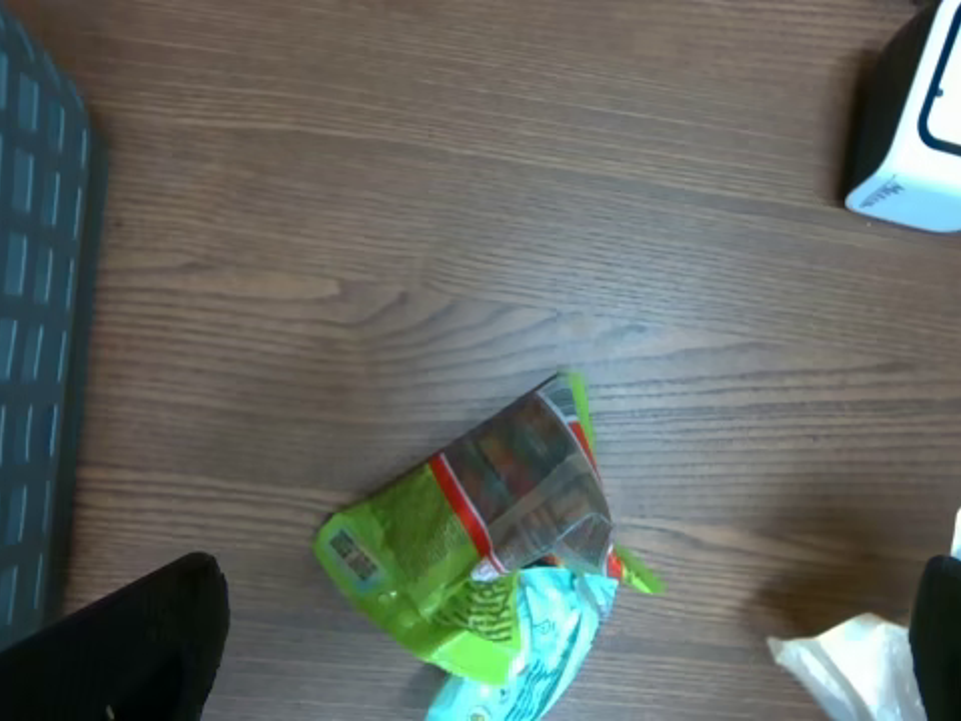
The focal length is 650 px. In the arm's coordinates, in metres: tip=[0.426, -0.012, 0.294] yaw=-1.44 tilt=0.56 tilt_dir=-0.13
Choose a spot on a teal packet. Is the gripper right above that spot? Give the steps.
Teal packet: at (563, 597)
Where the gripper would land: (479, 464)
Error right in the image ≈ 0.044 m
Error up in the image ≈ -0.068 m
Image right, in the arm's axes = (cos(yaw), sin(yaw)) = (cos(-1.44), sin(-1.44)) = (0.130, -0.991)
Image up, in the arm's axes = (-sin(yaw), cos(yaw)) = (0.991, 0.130)
Move = error right × image right + error up × image up = 0.044 × (0.130, -0.991) + (-0.068) × (0.991, 0.130) = (-0.062, -0.052) m
New position = tip + move = (0.426, -0.012) + (-0.062, -0.052) = (0.364, -0.064) m
Length of the move = √((-0.062)² + (-0.052)²) = 0.081 m
Lined up (within 0.02 m)? 0.081 ≥ 0.02, so no
